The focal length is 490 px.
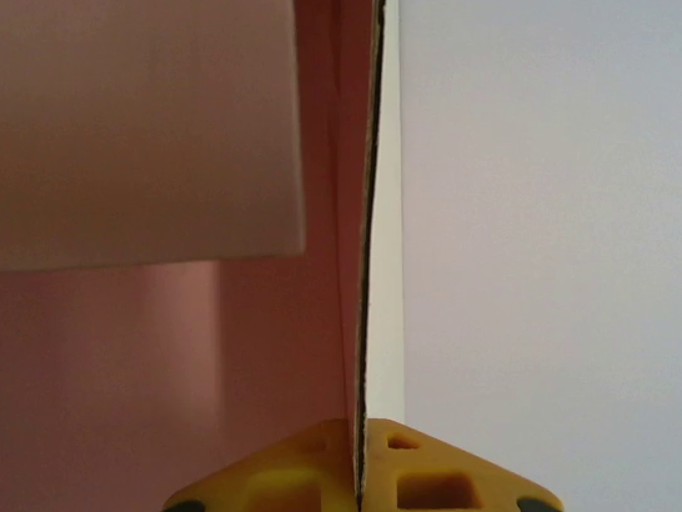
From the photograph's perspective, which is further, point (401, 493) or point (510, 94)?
point (510, 94)

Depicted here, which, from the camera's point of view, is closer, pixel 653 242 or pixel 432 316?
pixel 653 242

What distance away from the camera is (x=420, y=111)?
49.3 cm

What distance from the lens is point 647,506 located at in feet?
1.537

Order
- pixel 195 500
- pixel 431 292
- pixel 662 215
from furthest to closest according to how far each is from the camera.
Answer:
1. pixel 431 292
2. pixel 662 215
3. pixel 195 500

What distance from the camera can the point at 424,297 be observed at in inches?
20.49

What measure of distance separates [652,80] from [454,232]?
217 mm

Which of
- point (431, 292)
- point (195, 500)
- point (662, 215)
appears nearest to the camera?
point (195, 500)

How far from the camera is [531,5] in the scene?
0.440 metres

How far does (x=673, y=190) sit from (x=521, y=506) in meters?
0.456

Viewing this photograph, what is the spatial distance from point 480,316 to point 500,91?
0.223m

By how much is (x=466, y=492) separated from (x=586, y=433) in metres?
0.493

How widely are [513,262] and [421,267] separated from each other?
94mm

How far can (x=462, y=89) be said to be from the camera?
47.4 centimetres

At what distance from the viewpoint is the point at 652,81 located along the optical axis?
41.1cm

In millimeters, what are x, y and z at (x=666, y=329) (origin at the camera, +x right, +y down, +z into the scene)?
(300, 67, 438)

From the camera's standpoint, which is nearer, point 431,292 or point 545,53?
point 545,53

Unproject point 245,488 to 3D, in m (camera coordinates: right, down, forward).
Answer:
(-0.013, 0.033, 0.068)

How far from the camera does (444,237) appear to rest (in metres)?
0.503

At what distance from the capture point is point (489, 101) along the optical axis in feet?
1.529

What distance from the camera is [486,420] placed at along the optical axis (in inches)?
20.24

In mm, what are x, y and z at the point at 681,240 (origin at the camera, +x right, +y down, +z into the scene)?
(302, -14, 422)

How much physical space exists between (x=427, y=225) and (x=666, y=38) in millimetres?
261
